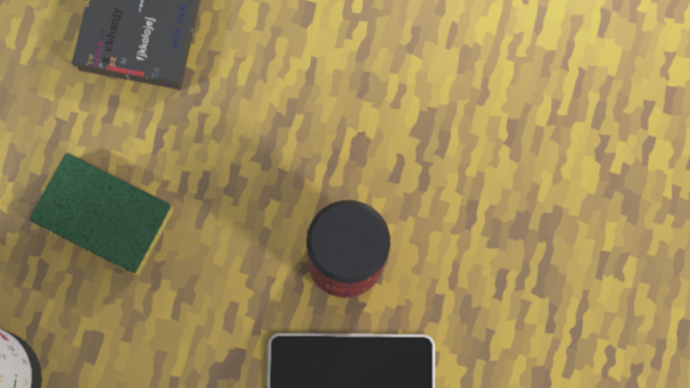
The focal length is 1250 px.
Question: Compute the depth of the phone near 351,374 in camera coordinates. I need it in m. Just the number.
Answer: 1.06

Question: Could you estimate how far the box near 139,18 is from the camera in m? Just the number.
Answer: 1.10

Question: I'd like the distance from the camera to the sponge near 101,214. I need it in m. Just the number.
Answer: 1.07

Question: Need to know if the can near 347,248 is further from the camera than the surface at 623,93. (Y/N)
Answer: N

